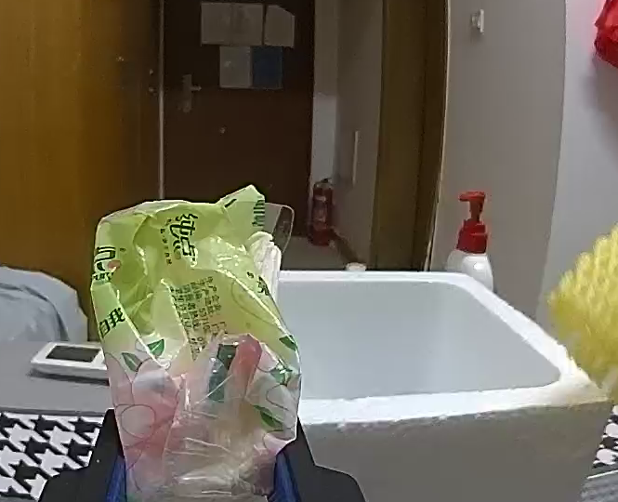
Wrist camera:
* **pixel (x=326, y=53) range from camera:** 387.3 cm
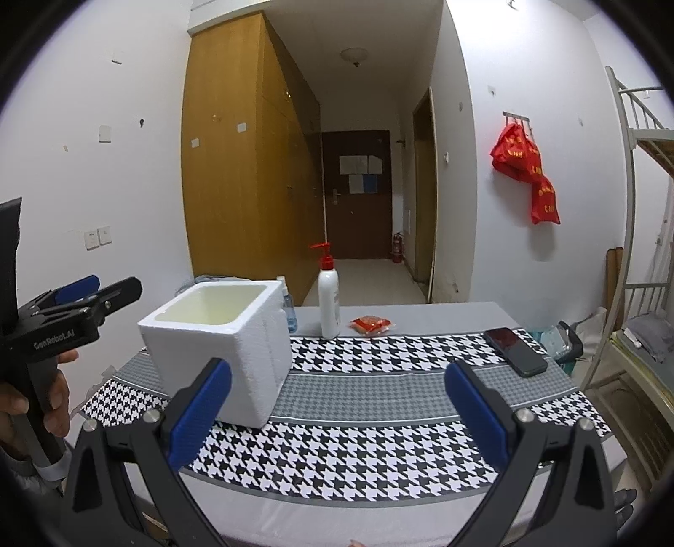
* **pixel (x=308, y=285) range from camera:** 286.5 cm
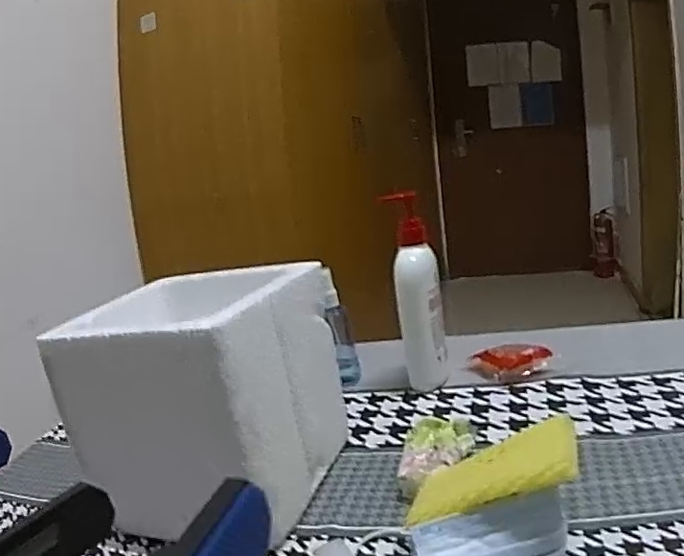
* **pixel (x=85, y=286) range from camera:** 163.2 cm
